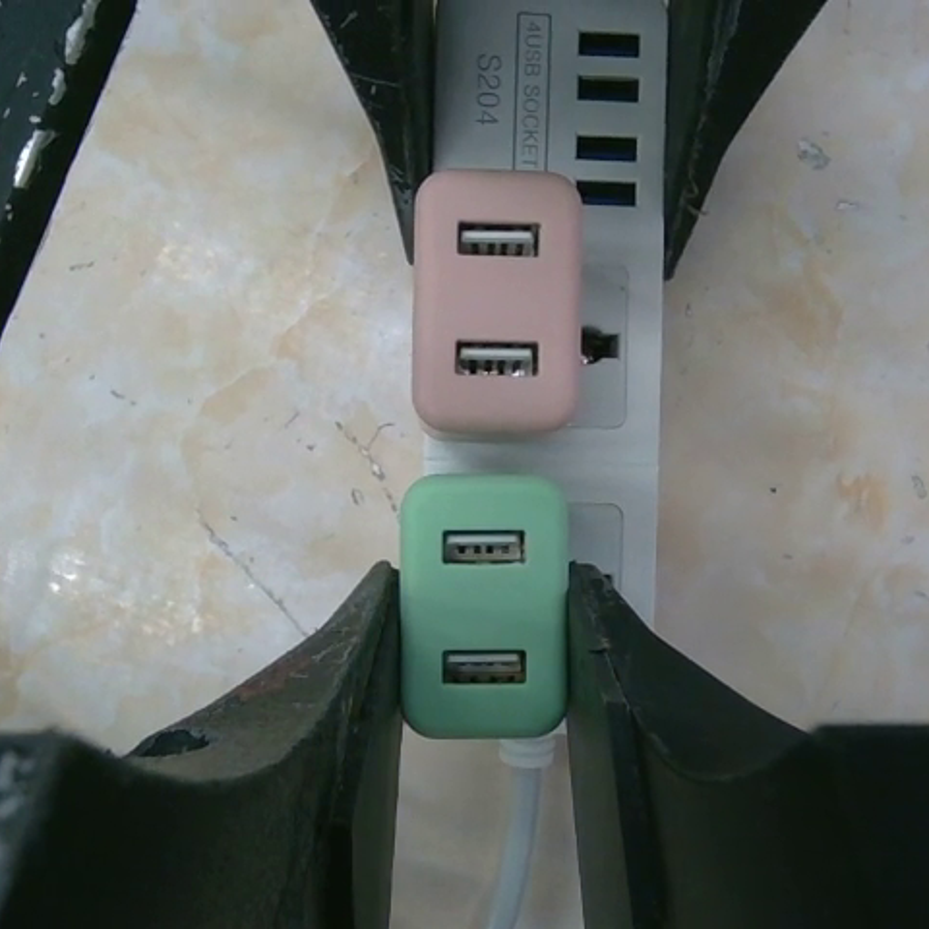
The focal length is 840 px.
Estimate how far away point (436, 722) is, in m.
0.124
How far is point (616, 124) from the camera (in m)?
0.171
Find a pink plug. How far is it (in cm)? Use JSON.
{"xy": [496, 300], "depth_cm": 12.5}
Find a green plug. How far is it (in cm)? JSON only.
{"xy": [480, 639], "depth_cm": 12.4}
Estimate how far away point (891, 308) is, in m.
0.205
